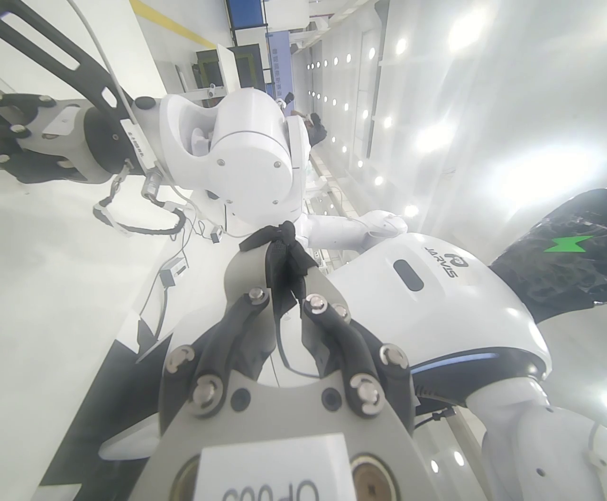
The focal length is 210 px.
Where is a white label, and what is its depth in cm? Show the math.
Location: (306, 468)
Endpoints: (199, 467), (349, 467)
Size in the image = 349 - 199 = 150 px
Physical size: about 3.4 cm
Depth = focal length * physical size / size in the image = 210 * 3.4 / 150 = 4.8 cm
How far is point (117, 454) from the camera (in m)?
0.51
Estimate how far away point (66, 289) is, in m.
0.27
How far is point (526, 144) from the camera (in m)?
2.93
